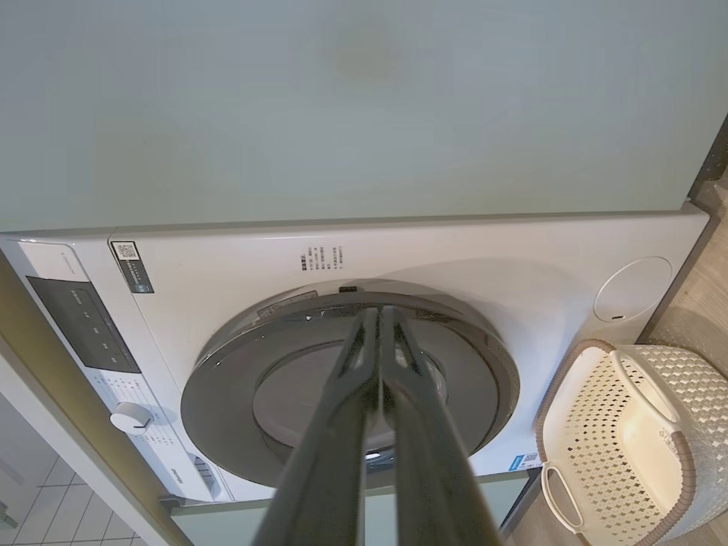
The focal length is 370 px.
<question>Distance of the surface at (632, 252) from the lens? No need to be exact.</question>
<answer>43 cm or so.</answer>
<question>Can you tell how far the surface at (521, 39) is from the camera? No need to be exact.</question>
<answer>The depth is 29 cm.</answer>
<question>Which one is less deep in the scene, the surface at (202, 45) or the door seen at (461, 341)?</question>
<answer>The surface at (202, 45) is closer.</answer>
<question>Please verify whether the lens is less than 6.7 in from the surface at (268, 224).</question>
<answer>No.</answer>
